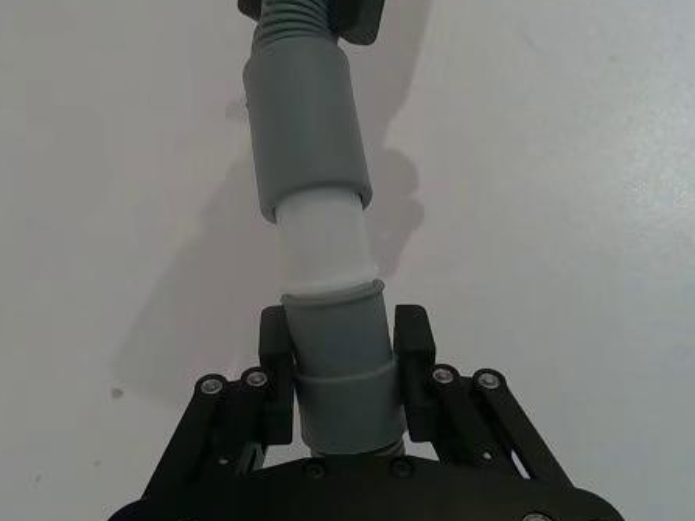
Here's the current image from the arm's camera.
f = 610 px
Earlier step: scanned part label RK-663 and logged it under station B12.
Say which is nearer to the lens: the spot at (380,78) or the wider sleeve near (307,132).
the wider sleeve near (307,132)
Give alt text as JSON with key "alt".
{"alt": "A black robotic gripper holding one end of a grey and white tubular assembly above a pale surface"}
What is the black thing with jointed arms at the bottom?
It is a two-fingered gripper.
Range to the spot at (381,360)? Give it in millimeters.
154mm
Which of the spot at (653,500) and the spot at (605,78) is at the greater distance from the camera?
the spot at (605,78)
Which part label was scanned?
RK-663
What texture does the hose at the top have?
Ridged, with ring-like corrugations
